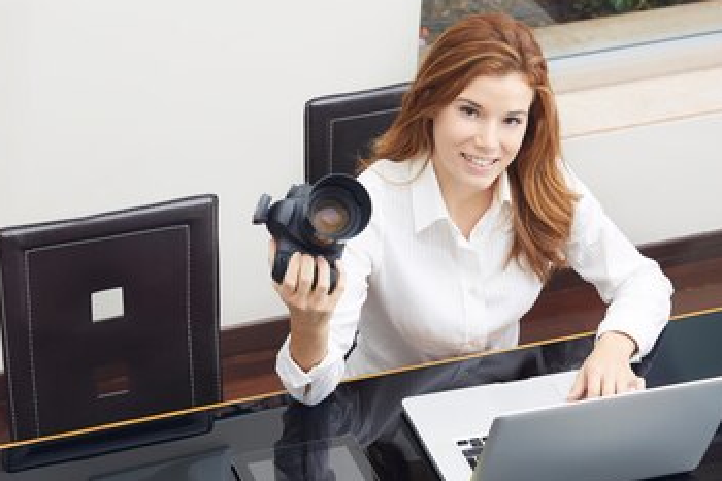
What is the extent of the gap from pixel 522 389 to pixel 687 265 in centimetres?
191

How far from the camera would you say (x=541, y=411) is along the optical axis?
2.41 meters

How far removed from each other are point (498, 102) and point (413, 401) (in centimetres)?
46

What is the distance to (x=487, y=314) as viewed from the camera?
2973 mm

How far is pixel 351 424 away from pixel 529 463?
12.8 inches

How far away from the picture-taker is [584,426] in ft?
8.10

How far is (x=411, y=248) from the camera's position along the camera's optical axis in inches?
114

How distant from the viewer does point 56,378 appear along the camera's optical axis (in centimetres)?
282

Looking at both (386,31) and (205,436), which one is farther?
(386,31)

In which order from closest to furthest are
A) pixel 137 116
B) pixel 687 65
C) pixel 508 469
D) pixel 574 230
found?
pixel 508 469, pixel 574 230, pixel 137 116, pixel 687 65

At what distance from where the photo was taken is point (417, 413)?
2.72 meters

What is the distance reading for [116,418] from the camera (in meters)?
2.89

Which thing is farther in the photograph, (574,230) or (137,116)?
(137,116)

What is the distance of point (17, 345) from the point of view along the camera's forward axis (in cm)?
277

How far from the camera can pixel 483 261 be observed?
2.94 metres

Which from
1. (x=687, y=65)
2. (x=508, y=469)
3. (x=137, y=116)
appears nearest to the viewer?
(x=508, y=469)

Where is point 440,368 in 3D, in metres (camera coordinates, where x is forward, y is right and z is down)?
(2.85, 0.12, 0.20)

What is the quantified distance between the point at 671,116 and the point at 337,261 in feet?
6.64

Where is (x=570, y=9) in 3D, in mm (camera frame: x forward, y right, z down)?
(4402, 499, -551)

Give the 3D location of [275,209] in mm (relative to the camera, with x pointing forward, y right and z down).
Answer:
(2439, -114, -41)

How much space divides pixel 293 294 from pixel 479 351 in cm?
55

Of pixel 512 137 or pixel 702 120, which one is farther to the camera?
pixel 702 120

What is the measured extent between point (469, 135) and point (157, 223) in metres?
0.49
